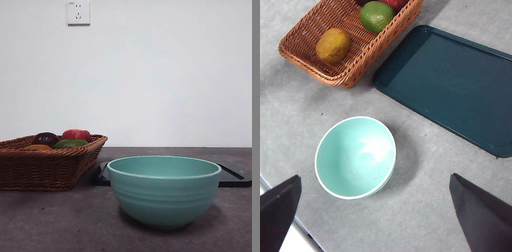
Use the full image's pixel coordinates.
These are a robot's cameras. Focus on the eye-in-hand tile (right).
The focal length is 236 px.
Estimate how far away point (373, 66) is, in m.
0.47
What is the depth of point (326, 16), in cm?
50.9
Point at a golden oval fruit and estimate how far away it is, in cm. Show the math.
Position in the image: (333, 45)
Edges: (324, 62), (343, 30)
Apparent size = sqrt((343 - 324)^2 + (62 - 30)^2) = 37 px
Actual size: about 7.1 cm
Depth = focal length * actual size / apparent size = 236 * 7.1 / 37 = 45.3 cm
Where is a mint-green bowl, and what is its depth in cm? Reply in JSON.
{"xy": [355, 156], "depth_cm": 38.8}
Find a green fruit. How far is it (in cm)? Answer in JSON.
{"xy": [376, 16], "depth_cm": 43.9}
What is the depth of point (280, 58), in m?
0.55
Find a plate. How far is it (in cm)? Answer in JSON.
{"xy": [460, 84], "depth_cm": 39.2}
